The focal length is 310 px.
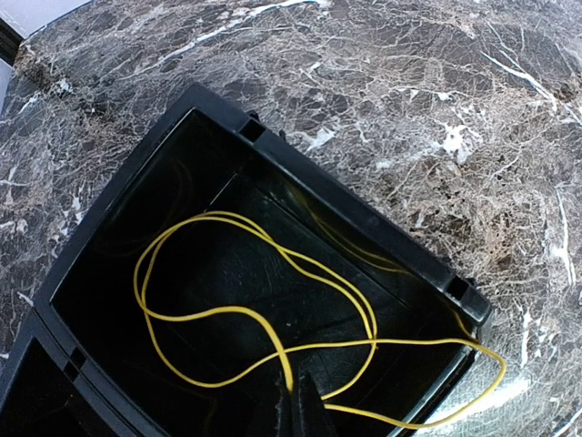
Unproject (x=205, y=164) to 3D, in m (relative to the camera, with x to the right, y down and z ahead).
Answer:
(-0.037, -0.027, 0.146)

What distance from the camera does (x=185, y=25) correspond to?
8.43 inches

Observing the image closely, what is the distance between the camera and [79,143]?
203 mm

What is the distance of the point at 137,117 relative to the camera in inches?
7.94

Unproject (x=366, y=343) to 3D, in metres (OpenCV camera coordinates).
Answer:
(0.046, 0.069, 0.162)

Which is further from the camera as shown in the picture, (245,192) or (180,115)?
(245,192)

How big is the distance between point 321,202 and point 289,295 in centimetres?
8.3

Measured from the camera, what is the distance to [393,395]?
13.9 cm

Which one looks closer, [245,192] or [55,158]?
[245,192]

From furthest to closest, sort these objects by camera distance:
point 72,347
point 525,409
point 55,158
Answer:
1. point 55,158
2. point 525,409
3. point 72,347

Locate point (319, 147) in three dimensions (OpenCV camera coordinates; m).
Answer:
(0.022, -0.044, 0.187)

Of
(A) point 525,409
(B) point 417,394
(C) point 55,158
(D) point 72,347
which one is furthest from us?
(C) point 55,158

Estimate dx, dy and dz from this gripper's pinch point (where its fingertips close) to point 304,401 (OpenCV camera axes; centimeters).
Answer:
(0.3, -0.6, -1.9)

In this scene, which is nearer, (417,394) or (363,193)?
(417,394)

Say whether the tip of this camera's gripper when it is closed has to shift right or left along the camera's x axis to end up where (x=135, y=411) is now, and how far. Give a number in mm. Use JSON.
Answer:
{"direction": "left", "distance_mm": 58}

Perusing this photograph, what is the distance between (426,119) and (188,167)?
15.3 centimetres

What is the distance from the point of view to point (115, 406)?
0.306ft

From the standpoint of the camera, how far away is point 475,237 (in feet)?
0.56

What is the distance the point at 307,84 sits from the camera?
7.68 inches

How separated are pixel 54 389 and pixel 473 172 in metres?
0.30

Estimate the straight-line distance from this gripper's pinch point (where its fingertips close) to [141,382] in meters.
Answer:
0.07

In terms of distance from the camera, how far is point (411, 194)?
7.00 inches

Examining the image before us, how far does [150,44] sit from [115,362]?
0.766 ft

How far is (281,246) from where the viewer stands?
0.575 ft

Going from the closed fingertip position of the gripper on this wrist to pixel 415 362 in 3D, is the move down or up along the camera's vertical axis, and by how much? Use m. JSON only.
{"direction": "down", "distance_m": 0.023}

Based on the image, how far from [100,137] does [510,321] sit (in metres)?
0.32

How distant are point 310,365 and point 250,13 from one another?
0.834ft
